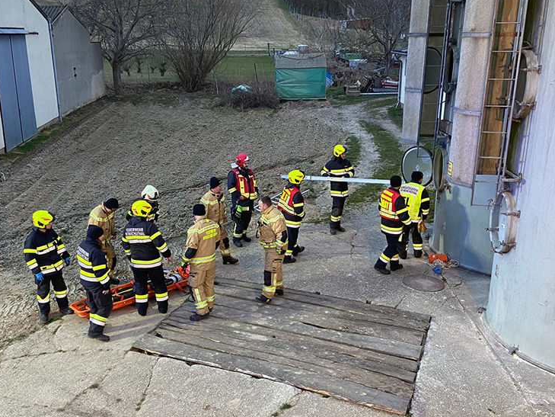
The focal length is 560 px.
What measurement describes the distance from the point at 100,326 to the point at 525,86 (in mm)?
5956

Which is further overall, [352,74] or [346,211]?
[352,74]

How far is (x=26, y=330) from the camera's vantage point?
760 cm

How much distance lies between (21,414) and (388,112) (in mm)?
20377

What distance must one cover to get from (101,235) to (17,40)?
13965 millimetres

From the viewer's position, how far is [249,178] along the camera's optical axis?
996 centimetres

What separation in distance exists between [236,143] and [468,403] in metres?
14.4

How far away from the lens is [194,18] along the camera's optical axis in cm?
3023

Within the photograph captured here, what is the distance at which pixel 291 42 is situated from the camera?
52.2 metres

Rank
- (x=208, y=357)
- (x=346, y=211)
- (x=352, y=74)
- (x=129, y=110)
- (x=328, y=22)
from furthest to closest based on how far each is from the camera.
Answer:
(x=328, y=22) > (x=352, y=74) > (x=129, y=110) > (x=346, y=211) > (x=208, y=357)

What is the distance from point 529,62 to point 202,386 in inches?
203

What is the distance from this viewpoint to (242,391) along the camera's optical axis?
20.3 ft

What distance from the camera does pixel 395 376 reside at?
640 centimetres

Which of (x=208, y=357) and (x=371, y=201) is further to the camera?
(x=371, y=201)

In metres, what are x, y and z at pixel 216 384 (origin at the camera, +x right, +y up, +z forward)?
(-0.69, -2.00, 6.33)

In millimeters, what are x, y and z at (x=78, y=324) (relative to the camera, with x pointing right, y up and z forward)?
(-2742, -1597, 7694)

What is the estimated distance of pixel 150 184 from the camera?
47.5ft

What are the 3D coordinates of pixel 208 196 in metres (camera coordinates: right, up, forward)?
(-1.16, 0.20, 9.31)

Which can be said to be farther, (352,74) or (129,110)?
(352,74)

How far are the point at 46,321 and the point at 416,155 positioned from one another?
254 inches

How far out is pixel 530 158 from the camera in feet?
21.0

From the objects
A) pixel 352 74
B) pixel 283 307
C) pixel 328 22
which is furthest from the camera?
pixel 328 22

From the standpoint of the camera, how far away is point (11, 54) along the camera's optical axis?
58.9 ft
